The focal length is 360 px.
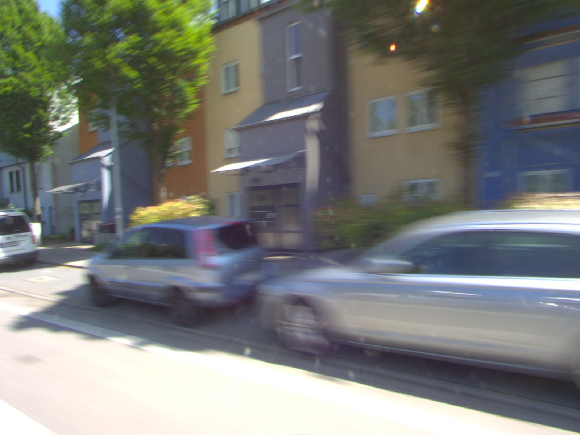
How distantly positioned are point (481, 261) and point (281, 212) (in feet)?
27.3

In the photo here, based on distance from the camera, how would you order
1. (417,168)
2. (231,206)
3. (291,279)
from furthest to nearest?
(231,206), (417,168), (291,279)

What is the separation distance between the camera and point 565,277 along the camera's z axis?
9.31ft

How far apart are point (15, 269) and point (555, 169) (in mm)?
16082

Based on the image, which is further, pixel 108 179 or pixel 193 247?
pixel 108 179

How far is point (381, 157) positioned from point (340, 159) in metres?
1.35

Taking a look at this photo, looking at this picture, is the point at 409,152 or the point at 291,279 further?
the point at 409,152

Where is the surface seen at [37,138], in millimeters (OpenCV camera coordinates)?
(-12606, -3772, 18205)

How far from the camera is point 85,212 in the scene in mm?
18466

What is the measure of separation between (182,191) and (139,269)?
12.4 metres

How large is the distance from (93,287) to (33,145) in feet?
51.9

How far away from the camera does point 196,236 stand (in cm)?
522

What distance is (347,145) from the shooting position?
1256 cm

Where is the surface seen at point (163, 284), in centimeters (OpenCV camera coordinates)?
(-191, 97, 543)

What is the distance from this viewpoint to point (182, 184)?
17.7m

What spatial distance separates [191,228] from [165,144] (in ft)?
31.2

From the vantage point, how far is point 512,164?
31.9 ft

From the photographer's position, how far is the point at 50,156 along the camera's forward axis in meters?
23.1

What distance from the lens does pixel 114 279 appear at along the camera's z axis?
6297 mm

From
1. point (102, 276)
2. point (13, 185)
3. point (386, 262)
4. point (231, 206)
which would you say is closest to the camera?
point (386, 262)

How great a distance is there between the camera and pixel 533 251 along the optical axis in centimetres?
408

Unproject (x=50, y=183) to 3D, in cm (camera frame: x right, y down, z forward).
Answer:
(-1568, -215, 2386)

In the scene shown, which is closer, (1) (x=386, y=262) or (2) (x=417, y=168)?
(1) (x=386, y=262)
